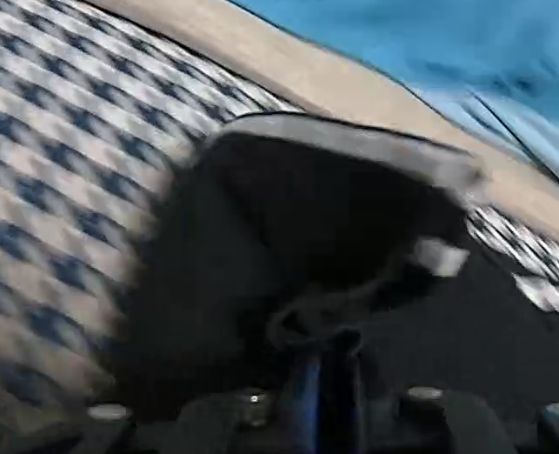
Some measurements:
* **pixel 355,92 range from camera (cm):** 34
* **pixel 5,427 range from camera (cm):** 18
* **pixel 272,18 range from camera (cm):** 33
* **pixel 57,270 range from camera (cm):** 22
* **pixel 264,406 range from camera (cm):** 10
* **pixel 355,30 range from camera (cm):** 34
